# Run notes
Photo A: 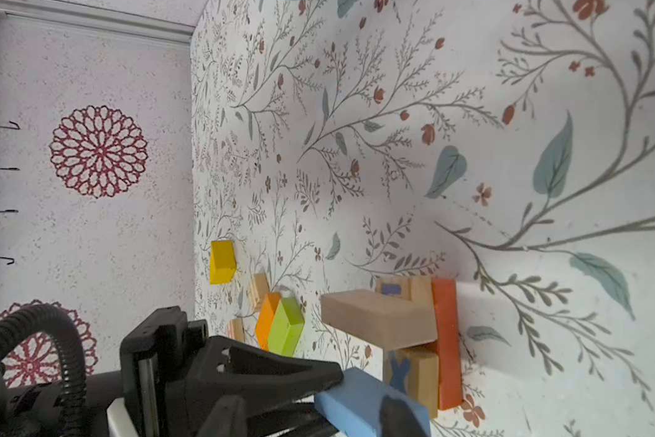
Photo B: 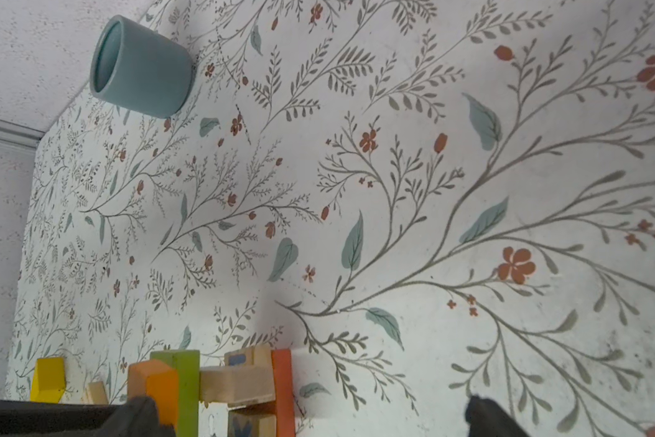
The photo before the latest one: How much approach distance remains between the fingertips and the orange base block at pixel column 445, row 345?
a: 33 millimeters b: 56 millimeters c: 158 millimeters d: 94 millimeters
d
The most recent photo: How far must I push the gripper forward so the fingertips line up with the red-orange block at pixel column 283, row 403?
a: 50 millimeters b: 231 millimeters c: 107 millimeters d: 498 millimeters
c
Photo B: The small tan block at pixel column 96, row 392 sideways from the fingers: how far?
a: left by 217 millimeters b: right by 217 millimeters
a
